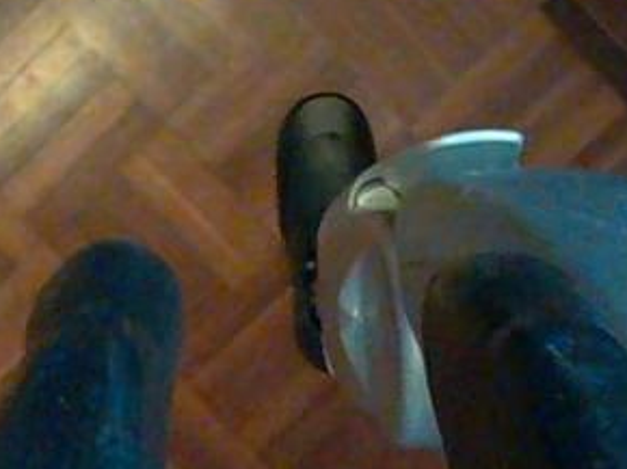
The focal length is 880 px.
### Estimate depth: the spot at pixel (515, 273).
9.2 centimeters

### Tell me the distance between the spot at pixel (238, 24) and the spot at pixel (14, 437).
58.7 centimeters

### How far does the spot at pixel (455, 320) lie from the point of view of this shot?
9.4 centimeters

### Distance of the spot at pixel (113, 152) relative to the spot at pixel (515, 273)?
56.4 centimeters

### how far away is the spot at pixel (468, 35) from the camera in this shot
63.9 centimeters

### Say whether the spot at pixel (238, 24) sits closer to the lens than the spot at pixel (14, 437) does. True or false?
false

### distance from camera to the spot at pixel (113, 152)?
62.7 centimeters

